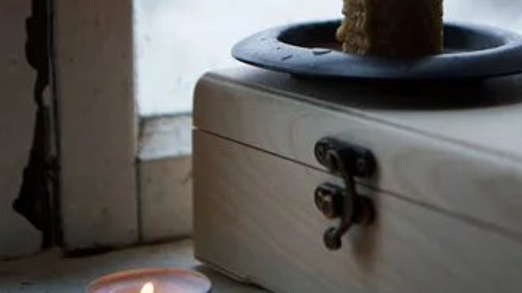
The width of the metal latch on box is 2cm.
The longest side of the metal latch on box is approximately 3cm.
